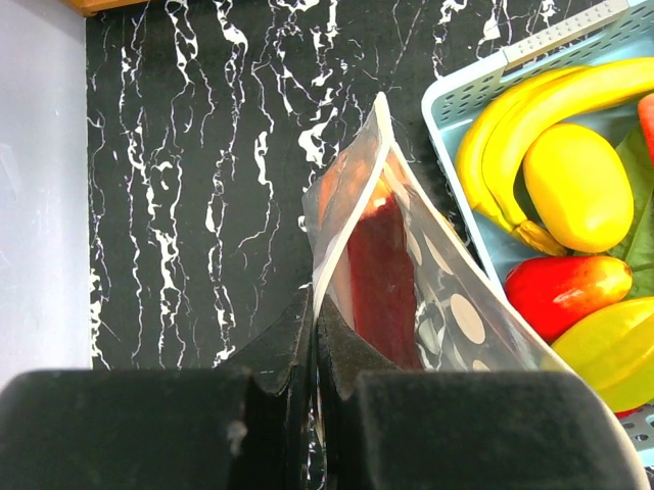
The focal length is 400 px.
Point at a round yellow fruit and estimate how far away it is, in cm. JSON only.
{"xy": [575, 178], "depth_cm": 27.0}
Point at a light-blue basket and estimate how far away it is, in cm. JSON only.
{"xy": [618, 26], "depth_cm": 28.2}
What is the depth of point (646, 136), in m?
0.285
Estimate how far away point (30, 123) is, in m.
0.405
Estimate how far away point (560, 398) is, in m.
0.031
